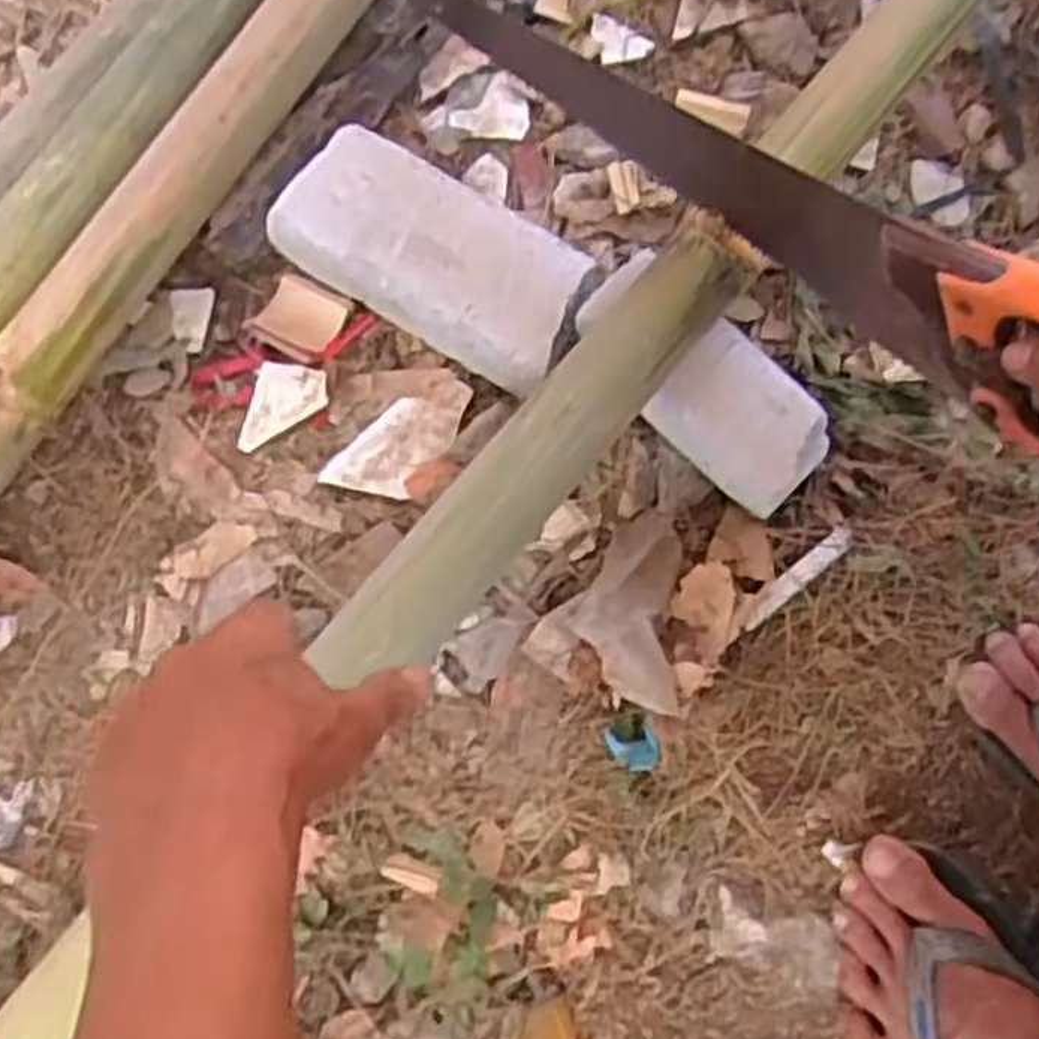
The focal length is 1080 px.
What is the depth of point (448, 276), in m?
0.710
